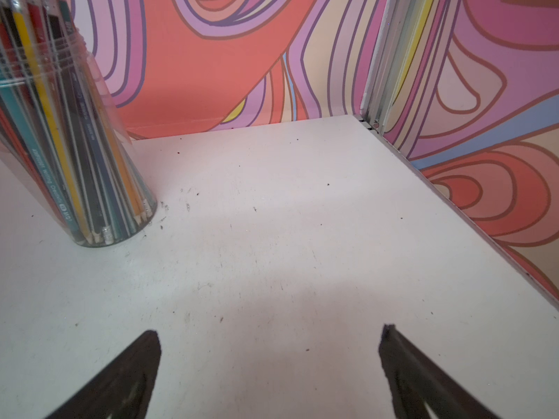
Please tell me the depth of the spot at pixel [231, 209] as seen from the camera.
I'd say 25.2 centimeters.
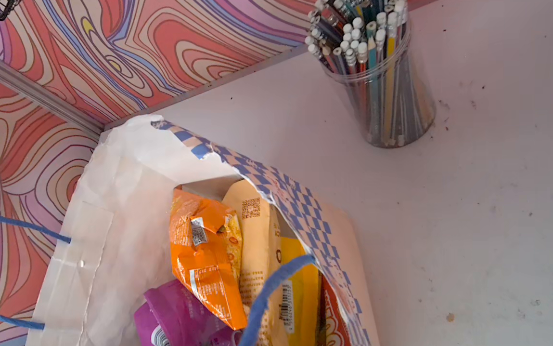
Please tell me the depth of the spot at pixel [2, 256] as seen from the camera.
I'd say 64.5 centimeters.
